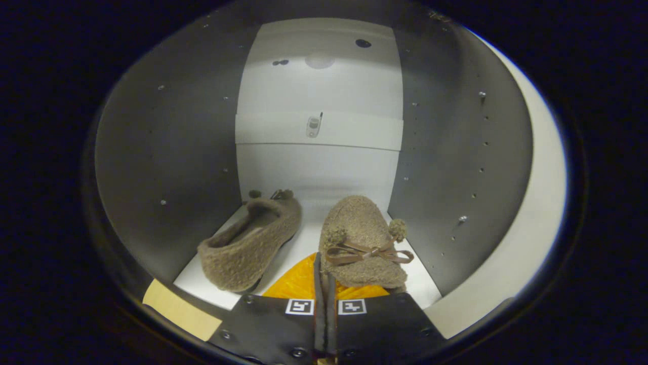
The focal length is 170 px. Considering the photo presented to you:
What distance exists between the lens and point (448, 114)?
6.01 inches

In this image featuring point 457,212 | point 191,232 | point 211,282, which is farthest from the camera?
point 191,232

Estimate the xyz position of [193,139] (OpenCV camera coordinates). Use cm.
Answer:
(-19.5, -8.3, 17.1)

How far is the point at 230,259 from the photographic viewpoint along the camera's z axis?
120 millimetres

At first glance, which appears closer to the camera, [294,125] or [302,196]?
[294,125]

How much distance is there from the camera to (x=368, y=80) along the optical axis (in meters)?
0.26

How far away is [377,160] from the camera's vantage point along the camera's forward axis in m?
0.33

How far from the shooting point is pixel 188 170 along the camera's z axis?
0.566 ft

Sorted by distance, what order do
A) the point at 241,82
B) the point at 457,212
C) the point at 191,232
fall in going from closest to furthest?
the point at 457,212 → the point at 191,232 → the point at 241,82

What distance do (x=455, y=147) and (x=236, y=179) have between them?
0.40m

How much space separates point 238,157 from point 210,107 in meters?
0.15

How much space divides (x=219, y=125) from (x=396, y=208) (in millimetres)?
390

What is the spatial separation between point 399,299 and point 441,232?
0.16 metres

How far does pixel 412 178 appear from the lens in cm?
26.6

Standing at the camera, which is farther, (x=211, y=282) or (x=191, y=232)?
(x=191, y=232)

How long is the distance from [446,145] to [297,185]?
0.945ft

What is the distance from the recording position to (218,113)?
21.6 centimetres

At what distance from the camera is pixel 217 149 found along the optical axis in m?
0.24

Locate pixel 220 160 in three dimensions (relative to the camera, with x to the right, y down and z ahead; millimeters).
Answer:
(-199, -60, 257)

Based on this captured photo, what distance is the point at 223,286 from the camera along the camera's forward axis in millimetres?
112

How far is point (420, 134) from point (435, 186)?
10.8 centimetres

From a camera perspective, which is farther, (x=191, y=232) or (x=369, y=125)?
(x=369, y=125)

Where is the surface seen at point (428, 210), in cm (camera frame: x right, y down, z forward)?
(14.7, 3.6, 21.2)
